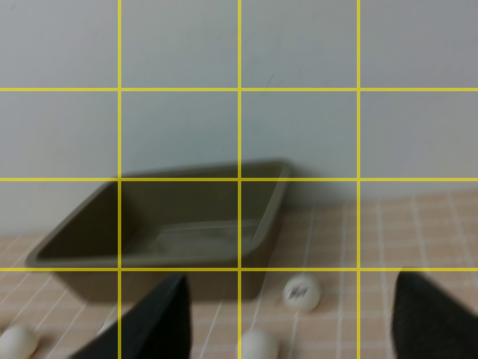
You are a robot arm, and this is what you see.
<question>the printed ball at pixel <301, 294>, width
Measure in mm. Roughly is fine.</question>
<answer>40</answer>
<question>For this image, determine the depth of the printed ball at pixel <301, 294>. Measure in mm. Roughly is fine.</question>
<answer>481</answer>
